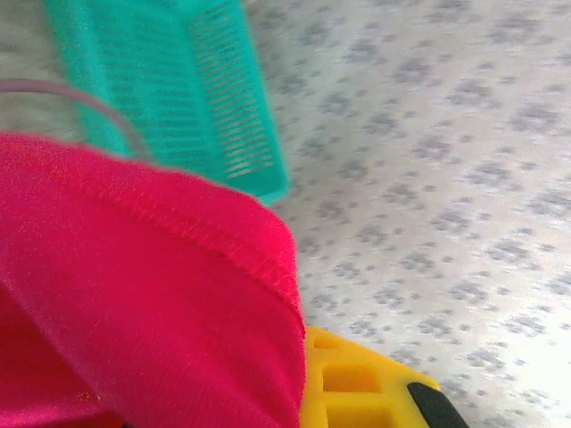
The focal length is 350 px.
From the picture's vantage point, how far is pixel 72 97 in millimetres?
391

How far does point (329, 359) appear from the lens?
0.071 metres

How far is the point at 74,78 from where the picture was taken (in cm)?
37.4

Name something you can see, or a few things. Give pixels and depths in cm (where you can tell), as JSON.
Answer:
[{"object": "basket", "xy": [179, 89], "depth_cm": 52.2}, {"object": "t-shirt", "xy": [134, 294]}]

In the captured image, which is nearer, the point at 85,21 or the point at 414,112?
the point at 85,21

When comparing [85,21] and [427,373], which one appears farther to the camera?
[427,373]

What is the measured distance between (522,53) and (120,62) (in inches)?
20.20

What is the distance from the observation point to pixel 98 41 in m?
0.430

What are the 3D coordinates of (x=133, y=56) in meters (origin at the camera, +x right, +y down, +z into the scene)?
(-0.211, -0.213, 0.468)

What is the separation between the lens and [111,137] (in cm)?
32.5

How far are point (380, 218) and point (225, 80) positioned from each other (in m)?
0.332

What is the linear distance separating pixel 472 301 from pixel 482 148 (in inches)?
9.26

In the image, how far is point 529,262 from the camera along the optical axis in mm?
487

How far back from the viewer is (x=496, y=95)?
1.515ft

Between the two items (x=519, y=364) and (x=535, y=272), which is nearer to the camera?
(x=535, y=272)

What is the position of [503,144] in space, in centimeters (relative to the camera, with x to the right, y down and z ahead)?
(29.0, -9.5, 47.0)

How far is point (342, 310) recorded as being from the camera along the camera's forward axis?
0.668 m

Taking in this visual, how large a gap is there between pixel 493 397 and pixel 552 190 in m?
0.341
